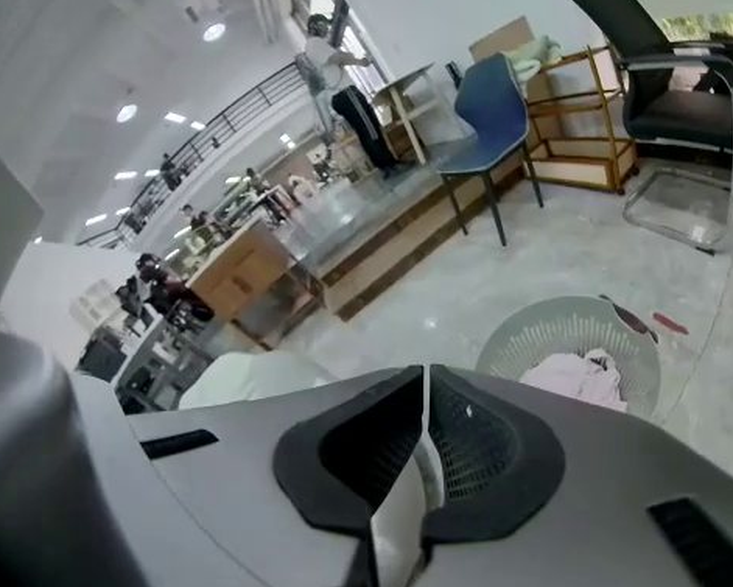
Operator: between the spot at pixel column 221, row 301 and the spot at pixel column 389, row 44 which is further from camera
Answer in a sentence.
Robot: The spot at pixel column 389, row 44 is more distant.
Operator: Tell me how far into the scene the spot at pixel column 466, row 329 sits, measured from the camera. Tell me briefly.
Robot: Depth: 83.4 centimetres.
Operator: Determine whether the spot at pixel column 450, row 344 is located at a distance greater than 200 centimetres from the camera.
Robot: No
